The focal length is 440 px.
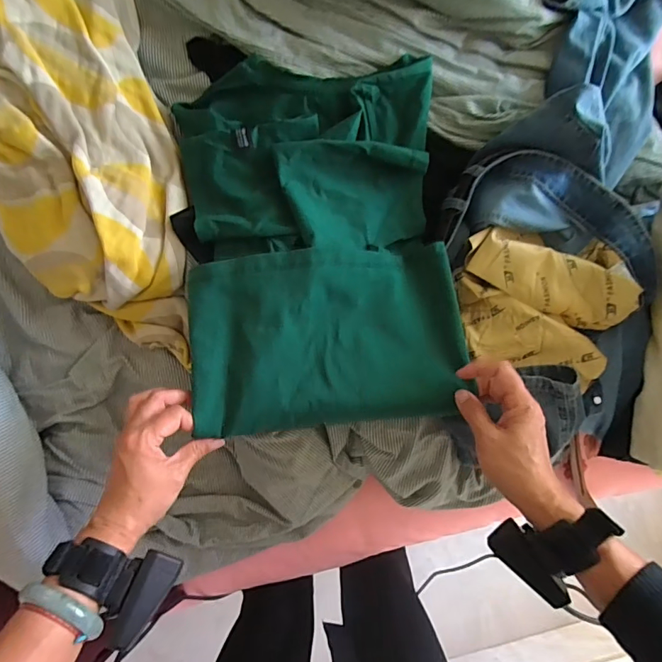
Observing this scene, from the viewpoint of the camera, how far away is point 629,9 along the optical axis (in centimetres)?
51.1

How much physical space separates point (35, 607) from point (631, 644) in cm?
42.0

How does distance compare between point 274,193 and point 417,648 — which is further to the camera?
point 417,648

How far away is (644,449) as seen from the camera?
1.480ft

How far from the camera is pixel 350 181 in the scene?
1.553ft

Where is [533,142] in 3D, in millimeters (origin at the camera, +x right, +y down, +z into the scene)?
(210, -196, 454)

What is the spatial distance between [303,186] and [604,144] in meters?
0.31

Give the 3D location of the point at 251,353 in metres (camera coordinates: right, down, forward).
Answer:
(-0.077, 0.021, 0.420)

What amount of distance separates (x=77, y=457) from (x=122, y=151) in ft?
1.16

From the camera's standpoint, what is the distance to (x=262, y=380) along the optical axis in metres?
0.41

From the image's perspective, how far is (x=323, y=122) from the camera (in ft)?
1.55

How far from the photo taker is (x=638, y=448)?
0.46m

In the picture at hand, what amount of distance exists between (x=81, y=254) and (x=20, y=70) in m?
0.18

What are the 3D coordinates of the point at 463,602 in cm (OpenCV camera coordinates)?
(35.6, 72.7, 117.0)

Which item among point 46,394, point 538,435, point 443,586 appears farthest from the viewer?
point 443,586

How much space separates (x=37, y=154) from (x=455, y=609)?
4.333ft

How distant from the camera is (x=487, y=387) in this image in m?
0.41

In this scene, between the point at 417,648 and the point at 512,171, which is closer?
the point at 512,171

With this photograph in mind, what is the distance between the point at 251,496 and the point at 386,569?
243 mm

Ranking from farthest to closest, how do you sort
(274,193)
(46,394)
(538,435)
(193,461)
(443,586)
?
(443,586) → (46,394) → (274,193) → (193,461) → (538,435)

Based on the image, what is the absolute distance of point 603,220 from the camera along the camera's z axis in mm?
462

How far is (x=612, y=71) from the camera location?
47.8cm
